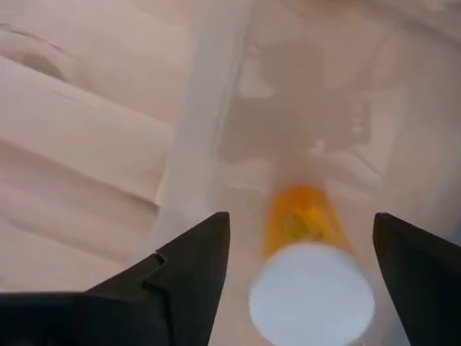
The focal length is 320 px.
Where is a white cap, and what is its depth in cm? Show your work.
Location: (311, 300)
Edge pixels: (251, 294), (372, 294)
Size in the image = 372 - 251 = 121 px
Actual size ~ 4.1 cm
Depth = focal length * actual size / size in the image = 320 * 4.1 / 121 = 10.8 cm
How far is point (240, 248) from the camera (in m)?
0.185
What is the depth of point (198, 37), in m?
0.150
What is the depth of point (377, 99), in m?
0.158
